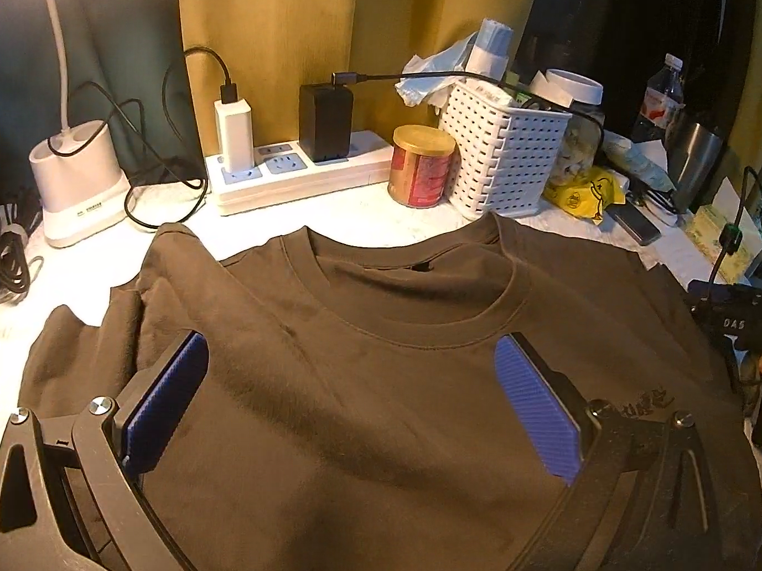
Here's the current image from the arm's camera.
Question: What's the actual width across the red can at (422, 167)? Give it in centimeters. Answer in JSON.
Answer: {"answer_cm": 5.3}

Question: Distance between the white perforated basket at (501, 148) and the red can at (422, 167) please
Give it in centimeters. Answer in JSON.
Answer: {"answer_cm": 7.1}

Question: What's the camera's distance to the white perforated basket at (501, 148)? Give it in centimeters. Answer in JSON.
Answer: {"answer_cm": 25.3}

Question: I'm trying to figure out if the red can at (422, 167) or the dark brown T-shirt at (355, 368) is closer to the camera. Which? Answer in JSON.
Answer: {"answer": "dark brown T-shirt"}

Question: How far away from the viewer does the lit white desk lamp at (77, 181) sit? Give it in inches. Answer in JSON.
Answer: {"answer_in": 9.5}

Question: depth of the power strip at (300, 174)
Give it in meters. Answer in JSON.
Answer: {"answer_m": 0.295}

